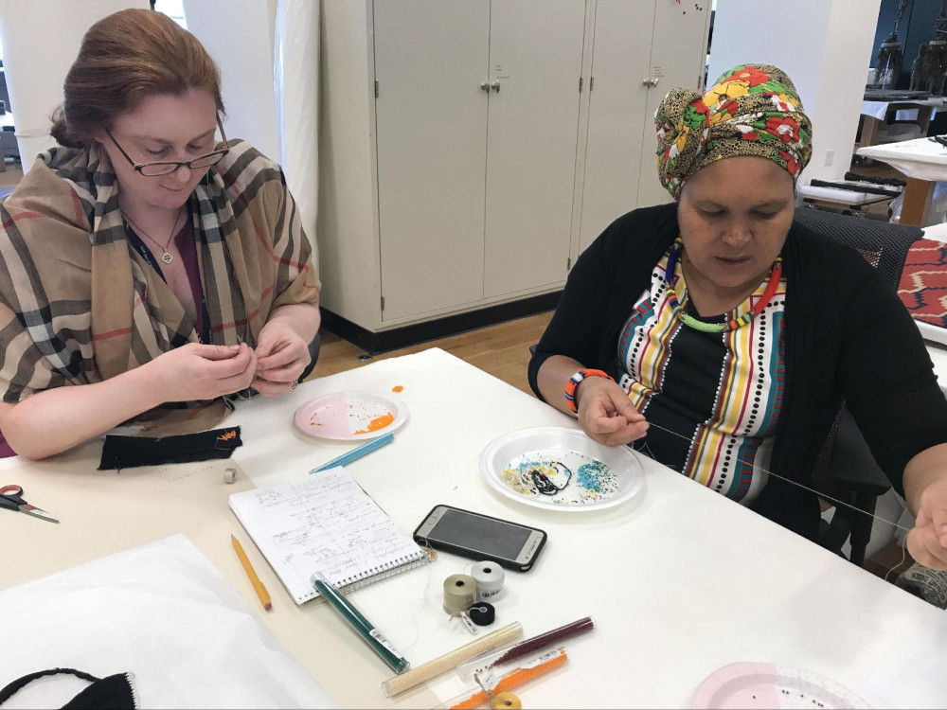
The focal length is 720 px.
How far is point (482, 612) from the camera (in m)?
0.774
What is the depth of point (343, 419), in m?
1.226
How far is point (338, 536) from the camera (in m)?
0.908
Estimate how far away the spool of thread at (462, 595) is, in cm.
78.7
